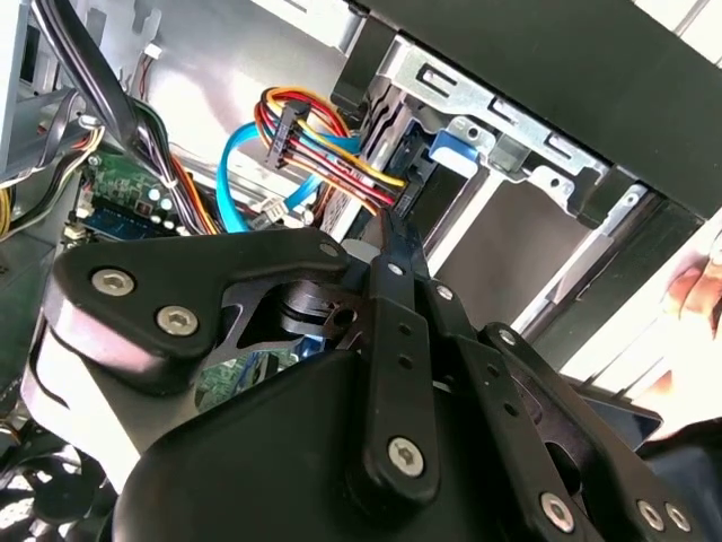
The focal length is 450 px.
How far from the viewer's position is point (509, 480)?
6.9cm

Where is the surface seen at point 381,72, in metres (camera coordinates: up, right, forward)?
(0.057, 0.007, 0.130)

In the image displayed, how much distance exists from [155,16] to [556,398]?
239 mm

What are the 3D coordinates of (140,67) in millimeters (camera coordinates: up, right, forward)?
(126, -137, 276)

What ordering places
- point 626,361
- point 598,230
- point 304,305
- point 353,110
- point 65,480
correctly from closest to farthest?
point 304,305 → point 353,110 → point 598,230 → point 65,480 → point 626,361

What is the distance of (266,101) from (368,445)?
13.8 cm

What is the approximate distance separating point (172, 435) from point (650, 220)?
15.8cm

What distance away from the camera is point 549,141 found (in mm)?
140

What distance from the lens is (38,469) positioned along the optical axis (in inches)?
13.07

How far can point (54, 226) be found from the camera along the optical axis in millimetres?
328

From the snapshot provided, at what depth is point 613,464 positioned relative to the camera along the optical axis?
0.287ft

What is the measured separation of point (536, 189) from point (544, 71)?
0.12 metres

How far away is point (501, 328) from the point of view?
122mm

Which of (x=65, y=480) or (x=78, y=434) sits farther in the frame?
(x=65, y=480)

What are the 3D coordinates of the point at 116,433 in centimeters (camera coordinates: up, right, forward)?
(-2.4, -3.5, 6.4)

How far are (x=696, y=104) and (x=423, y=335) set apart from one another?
0.373 ft

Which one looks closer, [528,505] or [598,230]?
[528,505]

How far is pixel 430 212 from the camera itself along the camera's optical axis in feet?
0.56

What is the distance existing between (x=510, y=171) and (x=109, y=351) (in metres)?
0.14

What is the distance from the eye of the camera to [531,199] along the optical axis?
24.1 cm

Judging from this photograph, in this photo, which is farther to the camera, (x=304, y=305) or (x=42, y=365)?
(x=304, y=305)

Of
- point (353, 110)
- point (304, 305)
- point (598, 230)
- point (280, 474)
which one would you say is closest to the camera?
point (280, 474)

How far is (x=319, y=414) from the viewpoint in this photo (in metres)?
0.07
